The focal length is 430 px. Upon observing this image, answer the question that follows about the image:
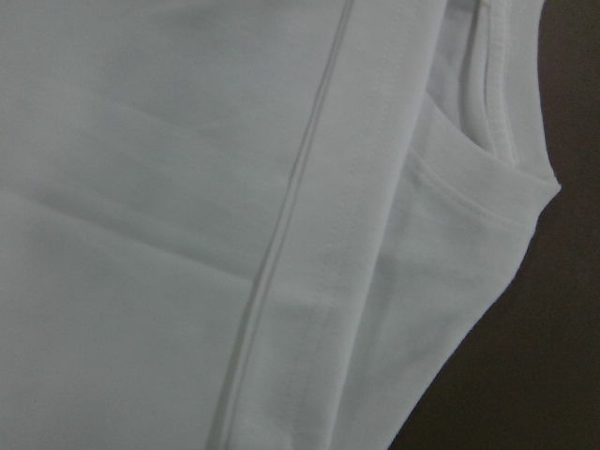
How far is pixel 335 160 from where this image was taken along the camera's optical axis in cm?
16.7

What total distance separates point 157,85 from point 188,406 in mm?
114

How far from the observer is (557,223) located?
18.9cm

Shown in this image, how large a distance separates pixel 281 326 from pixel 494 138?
0.117m

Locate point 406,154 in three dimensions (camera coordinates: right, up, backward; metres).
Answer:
(0.042, 0.028, -0.174)

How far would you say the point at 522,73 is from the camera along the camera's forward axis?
18.8cm

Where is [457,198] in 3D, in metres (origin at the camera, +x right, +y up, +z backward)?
(0.064, 0.010, -0.177)

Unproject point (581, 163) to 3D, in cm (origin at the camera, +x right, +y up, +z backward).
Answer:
(12.5, 2.7, -19.3)

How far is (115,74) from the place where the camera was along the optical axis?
152 mm

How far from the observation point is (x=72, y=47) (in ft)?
0.490

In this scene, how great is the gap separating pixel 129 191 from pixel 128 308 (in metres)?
0.041

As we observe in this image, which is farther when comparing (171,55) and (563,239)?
(563,239)

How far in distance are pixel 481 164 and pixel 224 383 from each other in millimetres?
133

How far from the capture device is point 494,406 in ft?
0.588

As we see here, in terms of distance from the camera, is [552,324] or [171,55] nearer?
[171,55]

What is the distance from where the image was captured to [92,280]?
148 millimetres

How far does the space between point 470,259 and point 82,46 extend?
16.6cm

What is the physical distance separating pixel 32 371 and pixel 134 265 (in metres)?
0.047

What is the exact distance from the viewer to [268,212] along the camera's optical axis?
161 millimetres

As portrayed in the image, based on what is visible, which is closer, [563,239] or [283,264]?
[283,264]

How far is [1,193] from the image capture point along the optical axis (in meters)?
0.143
